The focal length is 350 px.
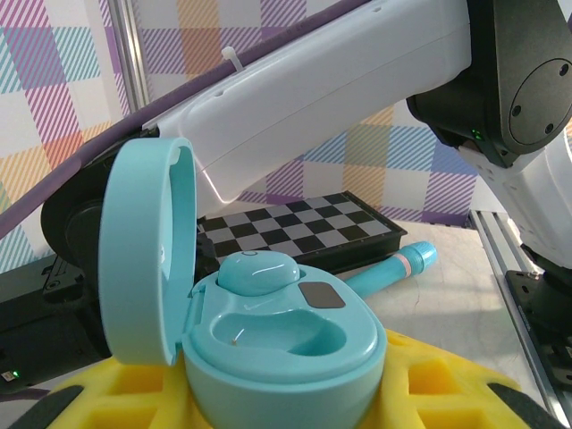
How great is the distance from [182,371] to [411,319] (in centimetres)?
44.2

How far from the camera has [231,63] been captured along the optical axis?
0.601ft

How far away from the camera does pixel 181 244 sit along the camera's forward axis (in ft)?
0.31

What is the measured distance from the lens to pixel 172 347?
6.3cm

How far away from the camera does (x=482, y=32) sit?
179mm

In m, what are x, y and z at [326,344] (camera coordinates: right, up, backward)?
(0.009, -0.025, -0.067)

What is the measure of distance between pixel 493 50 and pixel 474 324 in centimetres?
37.3

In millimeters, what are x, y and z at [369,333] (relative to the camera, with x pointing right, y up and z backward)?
(16, -22, -64)

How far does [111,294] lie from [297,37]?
17.3 cm

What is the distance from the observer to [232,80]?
0.17m

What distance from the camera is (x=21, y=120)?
556 millimetres

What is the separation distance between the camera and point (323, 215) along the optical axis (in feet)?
2.02

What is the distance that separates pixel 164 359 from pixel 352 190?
73.9cm

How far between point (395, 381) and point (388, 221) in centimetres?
55.7

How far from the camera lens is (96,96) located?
0.70 metres

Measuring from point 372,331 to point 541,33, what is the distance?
20.0cm

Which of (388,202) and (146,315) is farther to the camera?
(388,202)

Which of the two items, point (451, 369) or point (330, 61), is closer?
point (451, 369)

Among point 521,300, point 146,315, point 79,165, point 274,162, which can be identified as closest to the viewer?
point 146,315

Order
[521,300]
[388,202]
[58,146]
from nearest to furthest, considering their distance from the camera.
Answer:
[521,300], [58,146], [388,202]

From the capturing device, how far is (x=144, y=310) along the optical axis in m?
0.05

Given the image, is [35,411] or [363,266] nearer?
[35,411]

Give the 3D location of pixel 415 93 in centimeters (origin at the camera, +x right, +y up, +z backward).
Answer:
(7.5, 6.8, -19.4)
